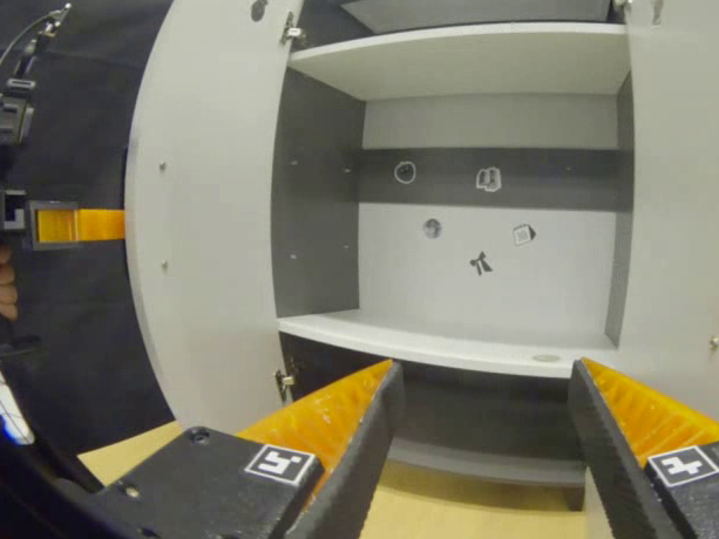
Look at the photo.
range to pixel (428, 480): 403 millimetres
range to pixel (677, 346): 115 millimetres
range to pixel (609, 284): 364 millimetres
